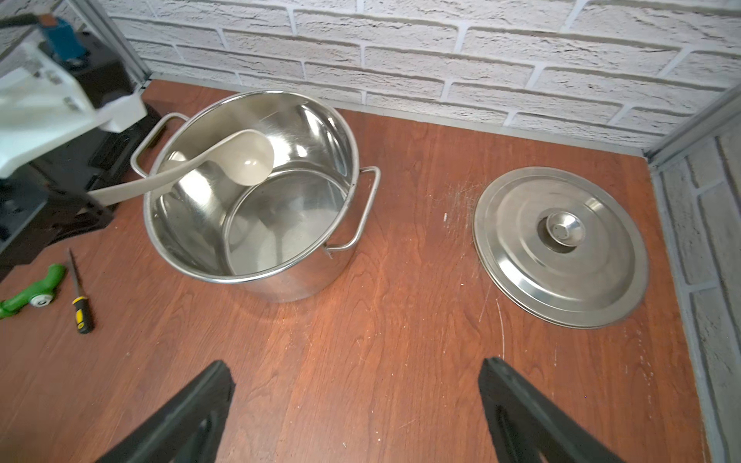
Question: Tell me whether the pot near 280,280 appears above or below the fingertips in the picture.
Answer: Above

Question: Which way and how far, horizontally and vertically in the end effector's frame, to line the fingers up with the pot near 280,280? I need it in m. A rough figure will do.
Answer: Left by 0.09 m, down by 0.09 m

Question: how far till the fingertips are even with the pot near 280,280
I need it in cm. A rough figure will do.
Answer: Approximately 17 cm

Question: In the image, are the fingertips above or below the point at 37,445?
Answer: Above

